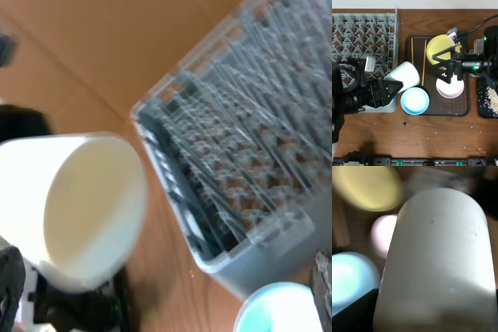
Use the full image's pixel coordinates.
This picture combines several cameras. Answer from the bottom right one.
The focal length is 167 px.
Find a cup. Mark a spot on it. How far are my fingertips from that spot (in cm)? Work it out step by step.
Where the fingertips would meet: pixel (432, 299), depth ≈ 9.5 cm
Cup: pixel (438, 250), depth ≈ 7.7 cm
Forward = object depth − fingertip depth = 7.7 − 9.5 = -1.8 cm
Right of the fingertips ≈ 0.3 cm
Down from the fingertips ≈ -2.9 cm
Distance = √(forward² + right² + down²) = √((-1.8)² + 0.3² + (-2.9)²) = 3.4 cm
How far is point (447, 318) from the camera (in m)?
0.061
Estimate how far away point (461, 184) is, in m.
0.229
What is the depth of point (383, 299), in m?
0.071
